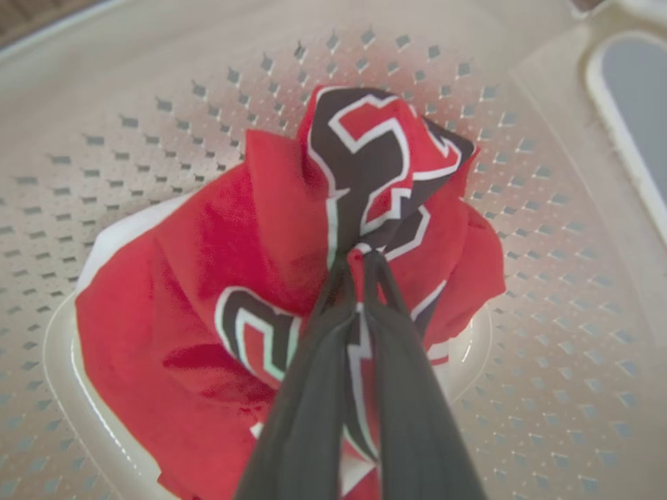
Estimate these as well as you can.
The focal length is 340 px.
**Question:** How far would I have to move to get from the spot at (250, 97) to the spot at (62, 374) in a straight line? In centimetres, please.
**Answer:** Close to 18.7 cm.

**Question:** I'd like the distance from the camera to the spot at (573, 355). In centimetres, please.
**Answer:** Roughly 17.2 cm from the viewpoint.

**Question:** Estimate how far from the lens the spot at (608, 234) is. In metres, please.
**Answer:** About 0.129 m.

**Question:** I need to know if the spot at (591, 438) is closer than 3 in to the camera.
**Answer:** No

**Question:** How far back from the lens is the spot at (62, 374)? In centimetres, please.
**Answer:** Approximately 20.3 cm.

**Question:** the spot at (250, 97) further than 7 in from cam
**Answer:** No

